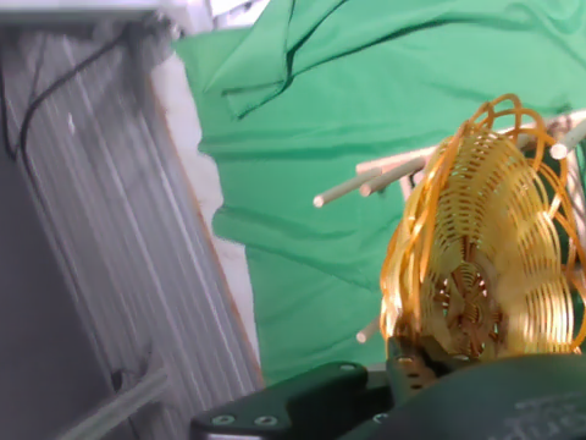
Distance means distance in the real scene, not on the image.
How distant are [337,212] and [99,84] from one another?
364 mm

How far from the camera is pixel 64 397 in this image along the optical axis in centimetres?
102.1

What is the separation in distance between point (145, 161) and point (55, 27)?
20.8cm

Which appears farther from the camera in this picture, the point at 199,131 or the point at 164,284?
the point at 164,284

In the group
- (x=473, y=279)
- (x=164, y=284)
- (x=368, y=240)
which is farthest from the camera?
(x=164, y=284)

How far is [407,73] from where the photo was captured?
1.485 ft

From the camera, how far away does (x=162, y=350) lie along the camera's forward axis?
790 mm

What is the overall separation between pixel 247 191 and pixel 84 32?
0.29m

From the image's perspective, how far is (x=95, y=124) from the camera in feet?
2.38

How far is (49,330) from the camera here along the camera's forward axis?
992 mm

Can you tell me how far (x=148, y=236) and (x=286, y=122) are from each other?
0.29 metres

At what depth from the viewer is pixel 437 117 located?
44.8 centimetres

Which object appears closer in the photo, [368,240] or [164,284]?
[368,240]

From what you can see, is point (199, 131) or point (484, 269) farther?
point (199, 131)

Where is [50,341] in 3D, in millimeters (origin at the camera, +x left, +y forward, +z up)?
(427, 1001, -214)

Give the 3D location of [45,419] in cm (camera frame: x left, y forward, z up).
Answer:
(44.2, 101.5, -35.7)

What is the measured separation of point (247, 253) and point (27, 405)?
25.73 inches

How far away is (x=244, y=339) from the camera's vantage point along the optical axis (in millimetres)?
681

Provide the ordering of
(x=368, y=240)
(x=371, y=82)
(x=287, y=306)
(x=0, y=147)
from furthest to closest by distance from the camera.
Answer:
(x=0, y=147) → (x=287, y=306) → (x=368, y=240) → (x=371, y=82)

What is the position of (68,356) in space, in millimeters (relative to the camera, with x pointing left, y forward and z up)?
(380, 962, -232)

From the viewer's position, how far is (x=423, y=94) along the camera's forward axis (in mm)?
449

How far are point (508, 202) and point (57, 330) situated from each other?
882 millimetres

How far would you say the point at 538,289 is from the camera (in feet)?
0.88
